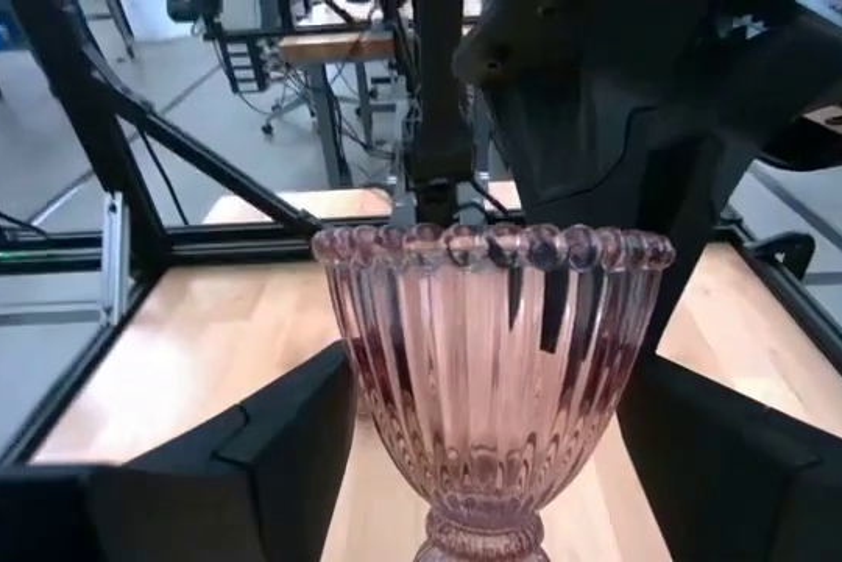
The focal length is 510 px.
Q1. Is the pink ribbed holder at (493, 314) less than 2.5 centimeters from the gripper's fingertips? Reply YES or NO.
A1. NO

